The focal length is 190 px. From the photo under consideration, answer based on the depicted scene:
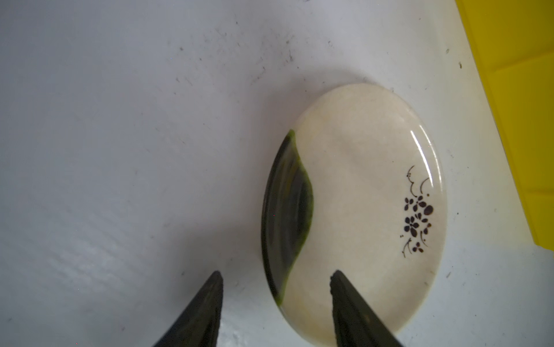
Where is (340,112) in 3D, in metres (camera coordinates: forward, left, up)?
(0.125, -0.042, 0.034)

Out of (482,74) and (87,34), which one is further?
(482,74)

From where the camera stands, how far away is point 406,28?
6.38 inches

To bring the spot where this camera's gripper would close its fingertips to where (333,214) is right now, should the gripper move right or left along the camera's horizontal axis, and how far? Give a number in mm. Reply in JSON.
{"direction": "right", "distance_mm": 37}

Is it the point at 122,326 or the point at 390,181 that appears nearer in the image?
the point at 122,326

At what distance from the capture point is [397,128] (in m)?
0.144

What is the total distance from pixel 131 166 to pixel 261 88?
7.3 cm

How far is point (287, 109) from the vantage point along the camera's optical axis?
0.115m

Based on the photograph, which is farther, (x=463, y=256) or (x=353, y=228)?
(x=463, y=256)

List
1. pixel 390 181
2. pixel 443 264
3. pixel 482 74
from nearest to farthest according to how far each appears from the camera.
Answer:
pixel 390 181, pixel 443 264, pixel 482 74

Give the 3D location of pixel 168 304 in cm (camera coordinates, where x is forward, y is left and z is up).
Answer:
(9.0, 5.0, -5.8)

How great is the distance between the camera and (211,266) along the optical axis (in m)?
0.098

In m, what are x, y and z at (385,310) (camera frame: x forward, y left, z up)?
(0.137, -0.077, -0.093)

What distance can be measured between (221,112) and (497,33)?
0.266m

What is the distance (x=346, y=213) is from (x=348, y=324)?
0.212 ft

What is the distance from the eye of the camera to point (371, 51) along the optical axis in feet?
0.472

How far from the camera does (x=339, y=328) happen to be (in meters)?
0.084

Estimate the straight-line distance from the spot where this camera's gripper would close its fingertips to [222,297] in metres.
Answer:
0.026

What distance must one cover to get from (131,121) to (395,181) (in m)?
0.167

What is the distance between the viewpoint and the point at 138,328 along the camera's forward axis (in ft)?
0.281

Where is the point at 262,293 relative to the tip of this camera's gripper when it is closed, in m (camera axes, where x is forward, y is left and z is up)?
(0.014, 0.007, -0.014)

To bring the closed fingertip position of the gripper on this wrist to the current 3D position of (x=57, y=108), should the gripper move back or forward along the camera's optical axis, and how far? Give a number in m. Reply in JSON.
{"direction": "back", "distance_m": 0.018}

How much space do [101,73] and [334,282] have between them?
0.132 meters

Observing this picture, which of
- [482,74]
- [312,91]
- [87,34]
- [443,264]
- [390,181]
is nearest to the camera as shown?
[87,34]

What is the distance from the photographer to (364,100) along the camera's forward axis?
13.0 centimetres

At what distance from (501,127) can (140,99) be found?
0.341 meters

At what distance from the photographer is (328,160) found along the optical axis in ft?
0.401
